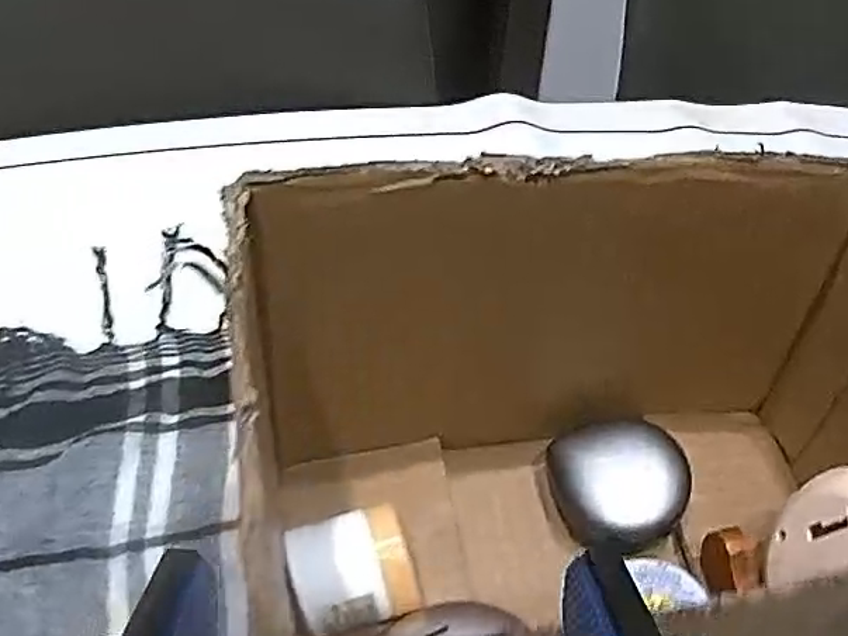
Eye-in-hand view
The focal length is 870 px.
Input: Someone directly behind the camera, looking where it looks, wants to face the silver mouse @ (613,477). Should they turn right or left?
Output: right
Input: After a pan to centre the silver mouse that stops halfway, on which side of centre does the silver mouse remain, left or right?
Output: right
